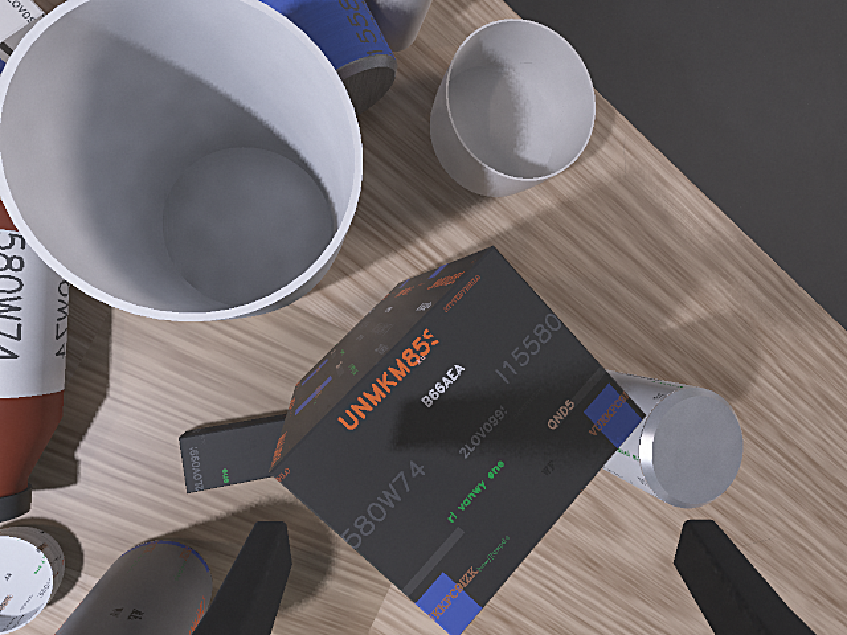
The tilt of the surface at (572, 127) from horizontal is 88 degrees.
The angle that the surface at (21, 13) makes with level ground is 1 degree.
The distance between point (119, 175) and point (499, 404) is 22 cm.
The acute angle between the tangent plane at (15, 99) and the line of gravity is 0 degrees.
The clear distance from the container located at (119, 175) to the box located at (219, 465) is 7 cm.
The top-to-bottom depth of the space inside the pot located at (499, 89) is 5 cm.
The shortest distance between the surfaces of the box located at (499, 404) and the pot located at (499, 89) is 8 cm.
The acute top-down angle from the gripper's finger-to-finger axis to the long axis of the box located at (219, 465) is 7 degrees.
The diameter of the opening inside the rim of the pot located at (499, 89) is 10 cm.
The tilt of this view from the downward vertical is 13 degrees.
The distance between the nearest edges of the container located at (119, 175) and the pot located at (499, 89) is 8 cm.
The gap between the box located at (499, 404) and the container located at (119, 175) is 4 cm.
